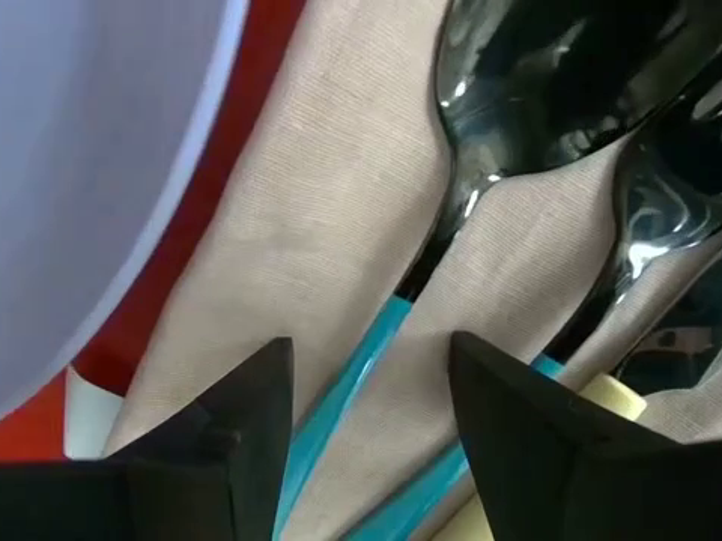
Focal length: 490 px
Query: Shift the hand to face the beige napkin at <283, 256>: how much over and up or down?
Result: 19 mm left; 25 mm up.
Query: up or down in the cam view to aim at the teal-handled spoon at <495, 90>
Result: Up.
Query: The fork at <691, 136> within 100 mm of the fingers' ends?
Result: Yes.
Query: the depth at the teal-handled spoon at <495, 90>?
Result: 86 mm.
Query: How much left-right adjustment before the fingers are lined up with the teal-handled spoon at <495, 90>?
Result: 20 mm right.
